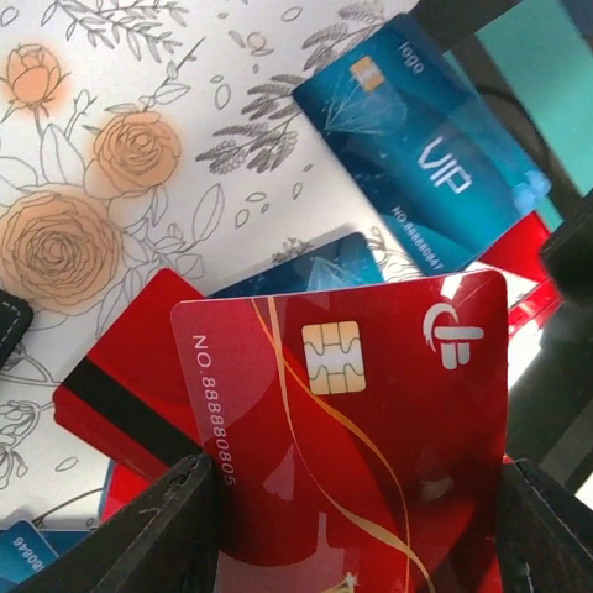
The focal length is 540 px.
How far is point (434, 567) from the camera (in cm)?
8.8
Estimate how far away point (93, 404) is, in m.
0.164
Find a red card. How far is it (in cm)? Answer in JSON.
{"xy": [349, 379], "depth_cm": 8.0}
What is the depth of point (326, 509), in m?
0.085
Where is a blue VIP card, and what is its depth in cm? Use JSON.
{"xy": [450, 179], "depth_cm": 19.4}
